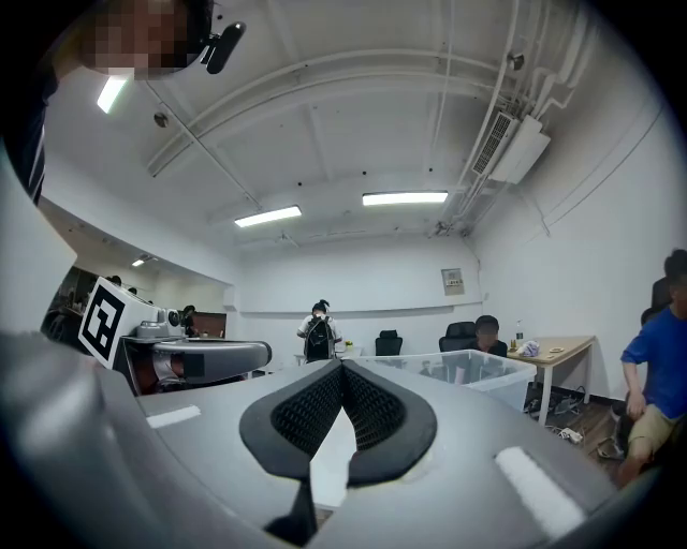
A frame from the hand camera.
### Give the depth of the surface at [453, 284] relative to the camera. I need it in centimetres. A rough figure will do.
It's roughly 293 centimetres from the lens.

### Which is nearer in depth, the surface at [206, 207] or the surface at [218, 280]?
The surface at [206, 207] is closer.

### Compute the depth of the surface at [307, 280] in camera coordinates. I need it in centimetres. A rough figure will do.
Roughly 347 centimetres.

